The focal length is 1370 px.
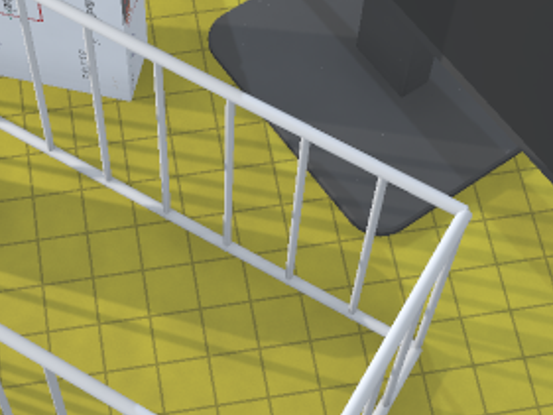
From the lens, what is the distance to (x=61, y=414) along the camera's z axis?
2.523 ft

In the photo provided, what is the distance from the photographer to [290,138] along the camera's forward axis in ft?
3.250

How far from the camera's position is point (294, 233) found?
34.47 inches

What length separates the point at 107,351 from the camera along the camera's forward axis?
36.28 inches
